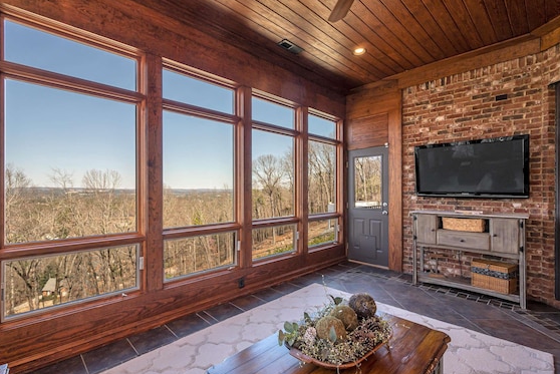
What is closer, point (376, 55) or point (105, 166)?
point (105, 166)

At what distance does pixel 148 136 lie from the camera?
2940mm

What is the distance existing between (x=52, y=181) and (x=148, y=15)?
1.88 metres

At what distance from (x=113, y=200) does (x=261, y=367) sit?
88.0 inches

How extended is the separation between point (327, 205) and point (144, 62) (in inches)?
147

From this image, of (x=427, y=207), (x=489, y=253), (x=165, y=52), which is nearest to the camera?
(x=165, y=52)

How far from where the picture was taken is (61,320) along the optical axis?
2363 millimetres

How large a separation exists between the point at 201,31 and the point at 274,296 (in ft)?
11.0

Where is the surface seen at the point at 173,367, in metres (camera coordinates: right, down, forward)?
(-0.84, 1.42, 2.23)

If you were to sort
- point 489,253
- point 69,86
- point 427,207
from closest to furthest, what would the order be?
point 69,86 → point 489,253 → point 427,207

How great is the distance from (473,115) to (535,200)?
1.34 m

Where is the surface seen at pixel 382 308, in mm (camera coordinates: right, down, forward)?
(1182, 1408, 3414)

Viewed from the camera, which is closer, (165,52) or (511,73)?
(165,52)

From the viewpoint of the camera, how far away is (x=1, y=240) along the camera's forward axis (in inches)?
86.0

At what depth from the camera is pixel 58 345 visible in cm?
233

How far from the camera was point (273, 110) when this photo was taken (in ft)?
14.6

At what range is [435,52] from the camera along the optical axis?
13.6 ft

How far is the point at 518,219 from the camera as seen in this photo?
350 cm

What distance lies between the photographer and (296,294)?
12.5 ft

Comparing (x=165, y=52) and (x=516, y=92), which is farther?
(x=516, y=92)

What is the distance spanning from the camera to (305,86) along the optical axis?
4.73m

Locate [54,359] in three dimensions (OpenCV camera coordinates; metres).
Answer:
(-1.86, 1.42, 2.28)

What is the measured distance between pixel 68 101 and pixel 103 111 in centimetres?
29
